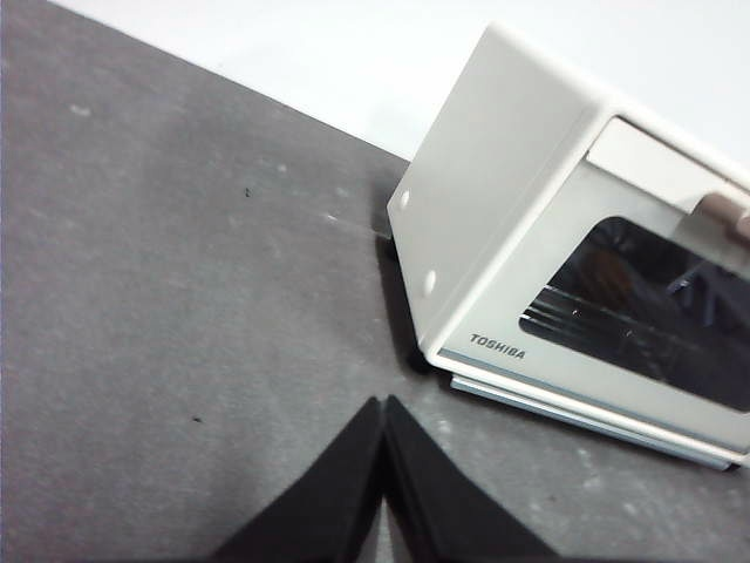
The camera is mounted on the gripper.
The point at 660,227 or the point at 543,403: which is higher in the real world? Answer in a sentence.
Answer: Of the point at 660,227 and the point at 543,403, the point at 660,227 is higher.
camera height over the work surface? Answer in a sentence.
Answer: The lens's height over the work surface is 208 millimetres.
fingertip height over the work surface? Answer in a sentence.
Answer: To bring its tips level with the work surface, the hand must descend 129 millimetres.
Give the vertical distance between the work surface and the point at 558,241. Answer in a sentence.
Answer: Relative to the work surface, the height of the point at 558,241 is 132 millimetres.
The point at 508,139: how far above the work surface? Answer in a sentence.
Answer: Measured up from the work surface, the point at 508,139 is at 158 millimetres.
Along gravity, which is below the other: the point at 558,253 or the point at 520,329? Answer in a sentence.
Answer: Of the point at 558,253 and the point at 520,329, the point at 520,329 is lower.
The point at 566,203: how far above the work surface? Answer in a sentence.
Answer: The point at 566,203 is 153 millimetres above the work surface.
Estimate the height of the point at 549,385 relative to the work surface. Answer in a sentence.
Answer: Relative to the work surface, the height of the point at 549,385 is 37 millimetres.
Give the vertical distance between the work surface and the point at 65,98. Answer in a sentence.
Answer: Relative to the work surface, the height of the point at 65,98 is 0 millimetres.
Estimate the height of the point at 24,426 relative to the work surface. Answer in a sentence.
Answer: Relative to the work surface, the height of the point at 24,426 is 0 millimetres.
